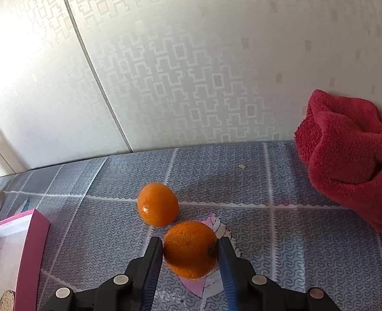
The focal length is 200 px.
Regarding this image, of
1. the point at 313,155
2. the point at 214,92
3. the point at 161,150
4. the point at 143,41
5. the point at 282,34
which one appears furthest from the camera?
the point at 161,150

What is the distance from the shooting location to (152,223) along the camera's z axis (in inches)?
6.01

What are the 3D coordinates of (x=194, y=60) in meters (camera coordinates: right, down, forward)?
(0.003, -0.096, 0.183)

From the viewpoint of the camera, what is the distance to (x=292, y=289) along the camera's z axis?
99 mm

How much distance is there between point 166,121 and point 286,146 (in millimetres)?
145

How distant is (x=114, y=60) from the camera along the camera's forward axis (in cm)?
18.9

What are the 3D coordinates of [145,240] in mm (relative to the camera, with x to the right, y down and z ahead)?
(-40, 73, 156)

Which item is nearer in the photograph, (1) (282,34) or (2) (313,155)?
(2) (313,155)

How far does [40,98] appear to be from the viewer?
22.4cm

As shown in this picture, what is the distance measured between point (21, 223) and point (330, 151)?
348 millimetres

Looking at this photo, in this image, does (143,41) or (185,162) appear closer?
(143,41)

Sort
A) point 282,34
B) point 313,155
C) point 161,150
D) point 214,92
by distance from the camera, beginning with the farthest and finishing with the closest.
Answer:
point 161,150 > point 214,92 > point 282,34 > point 313,155

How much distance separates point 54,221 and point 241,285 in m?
0.237

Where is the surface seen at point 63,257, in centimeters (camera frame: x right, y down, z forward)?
(-13.6, 10.0, 15.4)

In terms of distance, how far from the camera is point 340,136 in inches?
4.21

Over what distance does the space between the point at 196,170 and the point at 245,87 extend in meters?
0.103

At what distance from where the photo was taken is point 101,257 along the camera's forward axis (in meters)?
0.149

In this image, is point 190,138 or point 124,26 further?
point 190,138

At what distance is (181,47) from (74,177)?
0.224 m

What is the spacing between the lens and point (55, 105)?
0.233m

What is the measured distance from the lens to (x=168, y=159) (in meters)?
0.232

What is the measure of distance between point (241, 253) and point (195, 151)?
132 mm

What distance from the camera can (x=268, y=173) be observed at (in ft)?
0.610
